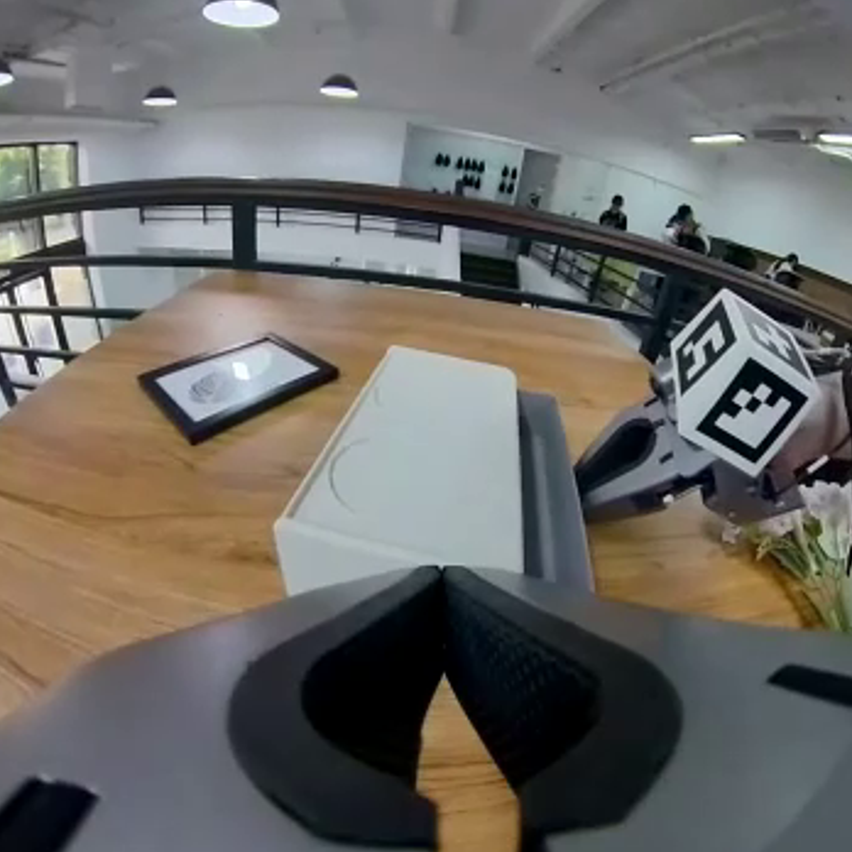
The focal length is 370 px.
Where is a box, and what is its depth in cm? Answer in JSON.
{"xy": [402, 473], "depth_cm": 24.1}
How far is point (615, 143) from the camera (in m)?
5.121
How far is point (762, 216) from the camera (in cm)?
423.6
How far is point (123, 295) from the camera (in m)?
4.590
